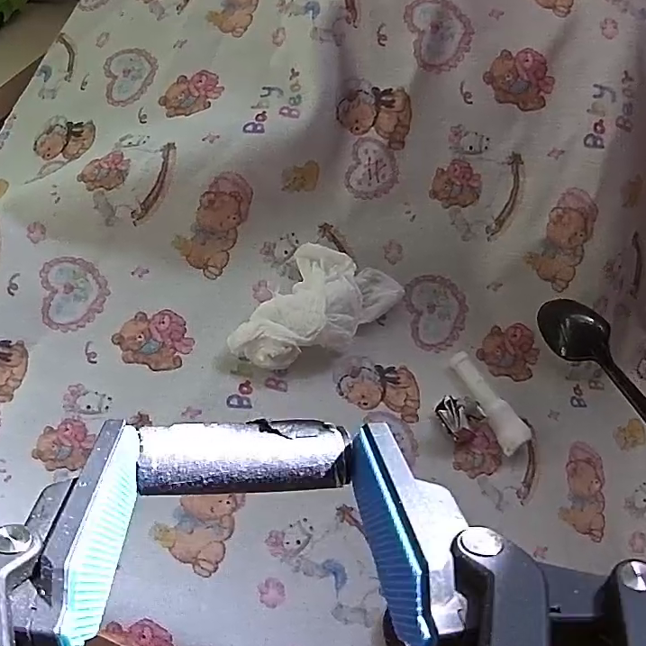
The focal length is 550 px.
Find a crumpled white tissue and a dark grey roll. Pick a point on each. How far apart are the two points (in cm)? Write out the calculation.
Crumpled white tissue: at (313, 308), depth ≈ 22.8 cm
Dark grey roll: at (241, 459), depth ≈ 12.0 cm
Offset in the image plane ≈ 4.3 cm
Depth offset = 22.8 - 12.0 = 10.8 cm
Distance = √(offset in the image plane² + depth offset²) = √(4.3² + 10.8²) = 11.6 cm
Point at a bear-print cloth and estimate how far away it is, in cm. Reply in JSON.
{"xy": [425, 51], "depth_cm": 22.7}
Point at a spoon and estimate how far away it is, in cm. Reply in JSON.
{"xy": [574, 332], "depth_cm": 21.3}
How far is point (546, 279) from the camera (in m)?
0.236
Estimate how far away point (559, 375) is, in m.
0.245
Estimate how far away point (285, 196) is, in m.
0.255
